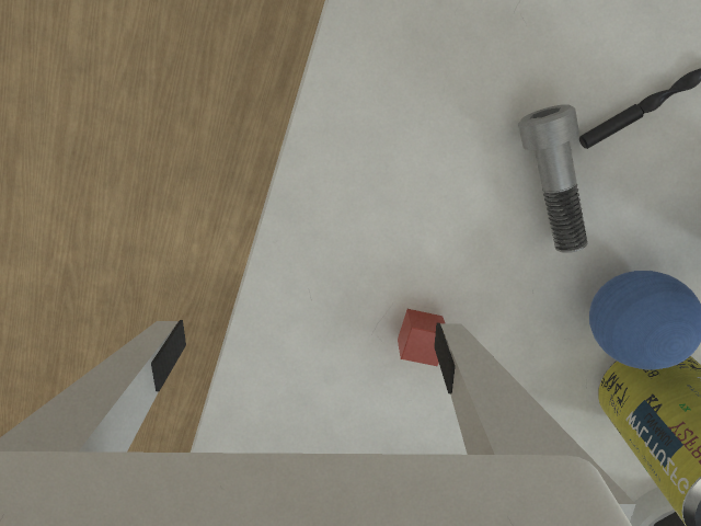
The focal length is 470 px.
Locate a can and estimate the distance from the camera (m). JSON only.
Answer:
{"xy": [661, 426], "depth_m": 0.294}

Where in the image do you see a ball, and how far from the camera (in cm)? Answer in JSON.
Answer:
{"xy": [646, 319], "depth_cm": 27.8}

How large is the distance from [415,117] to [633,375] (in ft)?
0.770

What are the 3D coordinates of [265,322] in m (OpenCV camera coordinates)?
(-0.062, 0.043, 0.344)

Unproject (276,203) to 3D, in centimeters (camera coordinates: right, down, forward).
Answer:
(-4.8, -3.9, 30.9)

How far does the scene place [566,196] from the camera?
282mm

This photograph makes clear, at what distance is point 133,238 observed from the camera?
131.1cm

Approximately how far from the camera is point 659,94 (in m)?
0.275

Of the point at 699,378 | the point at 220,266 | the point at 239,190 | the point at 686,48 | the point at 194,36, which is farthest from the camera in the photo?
the point at 220,266

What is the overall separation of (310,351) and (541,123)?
0.714ft

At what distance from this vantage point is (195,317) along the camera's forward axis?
140.9 centimetres

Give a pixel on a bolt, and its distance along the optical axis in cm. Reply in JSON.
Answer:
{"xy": [556, 171], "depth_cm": 27.5}

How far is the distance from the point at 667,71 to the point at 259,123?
103.0 centimetres

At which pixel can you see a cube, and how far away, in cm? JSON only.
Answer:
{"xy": [418, 336], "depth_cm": 31.7}

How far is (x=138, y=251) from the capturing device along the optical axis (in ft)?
4.353

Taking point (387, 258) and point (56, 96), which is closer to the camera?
point (387, 258)

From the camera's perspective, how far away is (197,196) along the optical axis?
1.264 meters

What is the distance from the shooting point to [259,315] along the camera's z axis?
1.121 feet

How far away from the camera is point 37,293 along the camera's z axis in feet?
4.527

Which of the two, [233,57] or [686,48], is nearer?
[686,48]

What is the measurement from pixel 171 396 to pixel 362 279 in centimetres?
139.3
